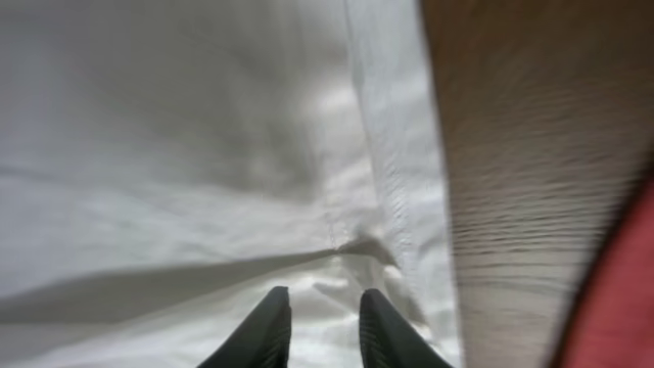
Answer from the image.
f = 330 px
If you read the photo like a line of Hebrew text, does the cloth at <221, 159> come before or after the middle?

after

After turning this image 90 degrees to the left, is the red-orange garment at <611, 332> in the top or bottom half?

top

